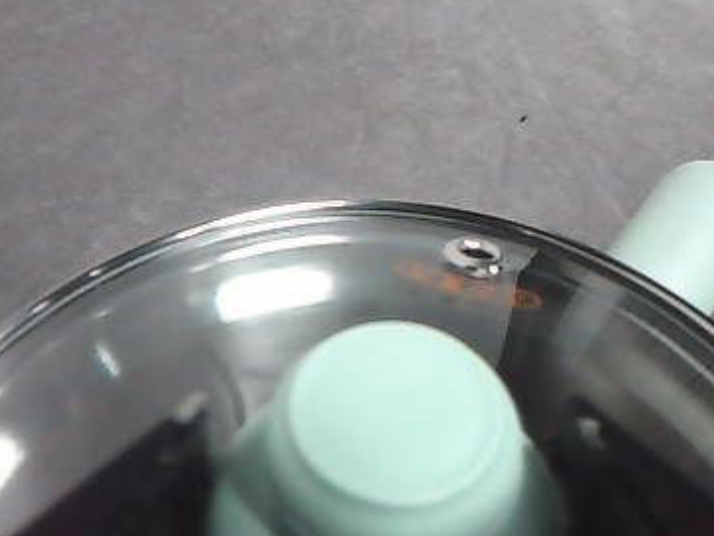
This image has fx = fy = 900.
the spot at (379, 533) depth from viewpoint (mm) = 100
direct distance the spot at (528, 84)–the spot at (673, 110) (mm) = 75
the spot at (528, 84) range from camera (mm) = 468
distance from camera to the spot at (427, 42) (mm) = 491
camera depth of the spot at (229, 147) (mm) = 426
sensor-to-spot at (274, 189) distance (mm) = 408
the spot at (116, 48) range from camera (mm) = 478
